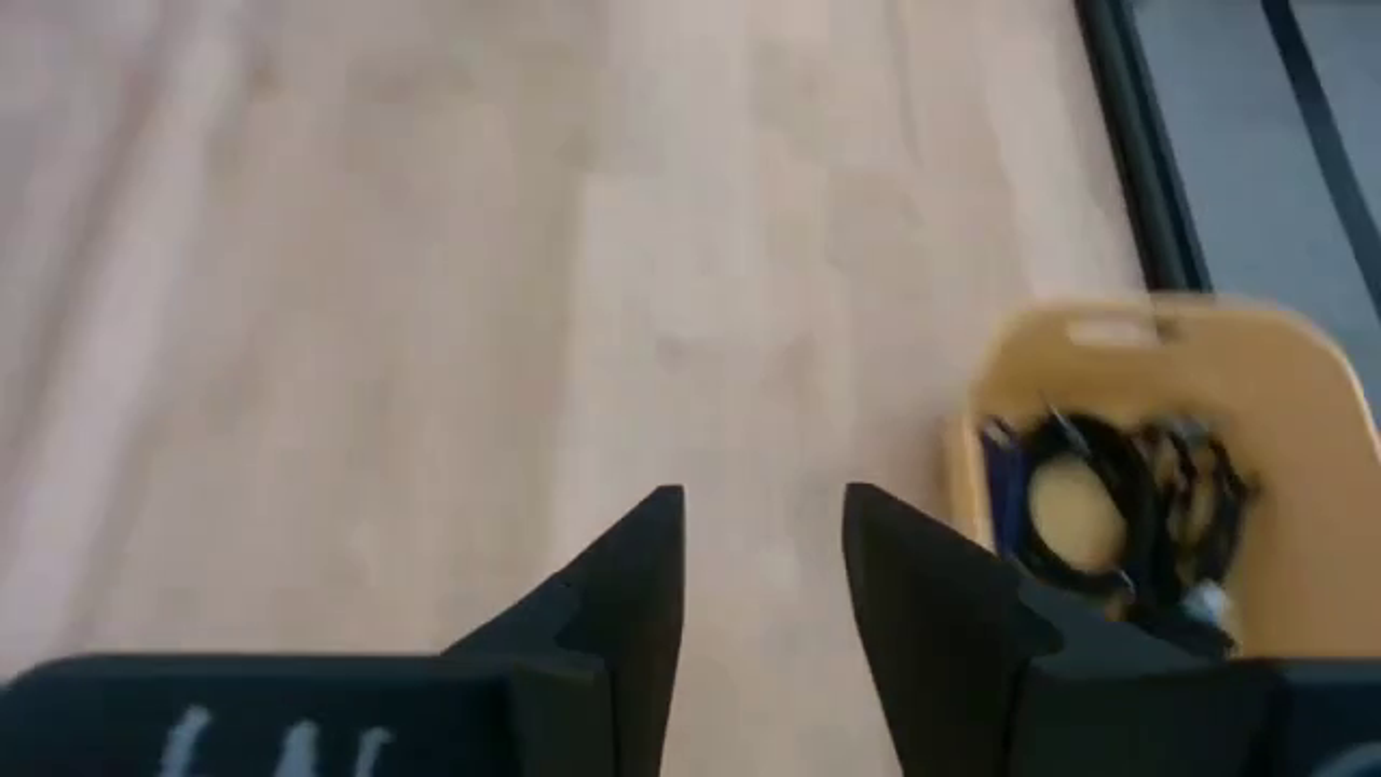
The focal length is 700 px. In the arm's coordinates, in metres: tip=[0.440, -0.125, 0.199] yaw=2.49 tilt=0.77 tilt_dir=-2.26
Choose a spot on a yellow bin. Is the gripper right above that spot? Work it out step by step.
Yellow bin: at (1220, 359)
Spot straight below the gripper: (702, 626)
Offset right in the image: about 0.213 m
Offset up in the image: about 0.101 m
Image right, in the arm's axes = (cos(yaw), sin(yaw)) = (cos(2.49), sin(2.49)) = (-0.795, 0.606)
Image up, in the arm's axes = (-sin(yaw), cos(yaw)) = (-0.606, -0.795)
Move = offset right * image right + offset up * image up = 0.213 * (-0.795, 0.606) + 0.101 * (-0.606, -0.795) = (-0.231, 0.049) m
Target = tip + move = (0.440, -0.125) + (-0.231, 0.049) = (0.209, -0.076) m
Distance to move = sqrt((-0.231)^2 + 0.049^2) = 0.236 m
Lined up (within 0.02 m)? 0.236 >= 0.02, so no
